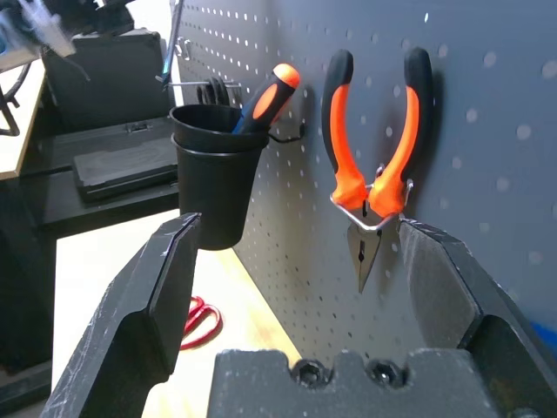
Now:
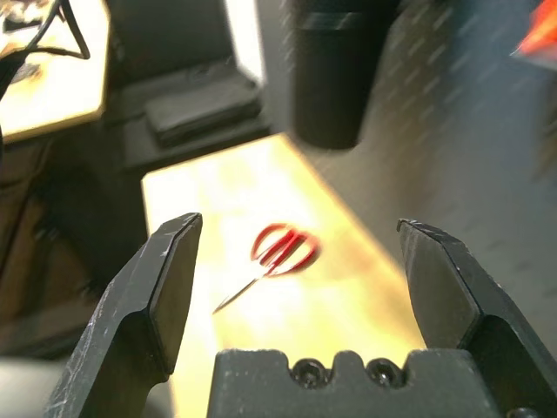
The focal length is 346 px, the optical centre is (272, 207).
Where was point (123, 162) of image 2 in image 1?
[42, 217]
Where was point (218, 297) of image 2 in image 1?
hidden
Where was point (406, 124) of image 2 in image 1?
[288, 221]
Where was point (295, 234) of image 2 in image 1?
[203, 306]
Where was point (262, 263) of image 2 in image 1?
hidden
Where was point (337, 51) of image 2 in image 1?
[213, 175]
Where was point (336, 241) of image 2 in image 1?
[239, 315]
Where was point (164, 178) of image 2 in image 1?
[80, 241]
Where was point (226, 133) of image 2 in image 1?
[155, 192]
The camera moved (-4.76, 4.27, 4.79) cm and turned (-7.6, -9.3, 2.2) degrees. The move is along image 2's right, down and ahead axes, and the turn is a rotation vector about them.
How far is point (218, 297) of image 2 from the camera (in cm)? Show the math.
Match in image 1: hidden, so can't triangulate
Depth ≈ 42.9 cm
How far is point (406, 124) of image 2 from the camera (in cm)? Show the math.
Match in image 1: (288, 221)
Lens distortion: small
Corrected for the turn = (288, 221) rotated by (7.6, 9.3, -2.2) degrees = (345, 173)
Parallax in x = 345 - 406 = -61 px
Pixels from centre = 345 - 272 = 73 px
Depth = (focal length · move right - pixels from centre · move ahead) / parallax = (346 · (-4.76) - 73 · 4.79) / (-61) = (-1646.96 - 349.67) / (-61) = -1996.63 / (-61) = 32.7 cm
